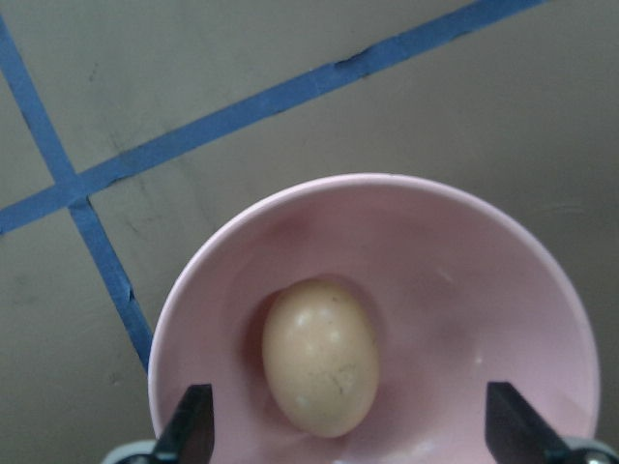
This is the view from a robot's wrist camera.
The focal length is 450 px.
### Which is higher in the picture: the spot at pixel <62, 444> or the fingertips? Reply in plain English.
In the picture, the fingertips appear higher than the spot at pixel <62, 444>.

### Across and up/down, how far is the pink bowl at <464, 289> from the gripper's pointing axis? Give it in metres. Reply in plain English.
To line the gripper up with the pink bowl at <464, 289> in its own frame, it should move 0.04 m to the right and 0.04 m up.

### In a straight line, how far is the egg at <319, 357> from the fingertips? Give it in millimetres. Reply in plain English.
The gap from the gripper tips to the egg at <319, 357> is around 17 mm.

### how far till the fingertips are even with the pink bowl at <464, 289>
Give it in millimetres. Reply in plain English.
Along the tool axis, the pink bowl at <464, 289> sits beyond the tool tip by 6 mm.

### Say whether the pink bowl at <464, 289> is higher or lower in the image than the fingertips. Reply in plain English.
The pink bowl at <464, 289> is higher in the image.

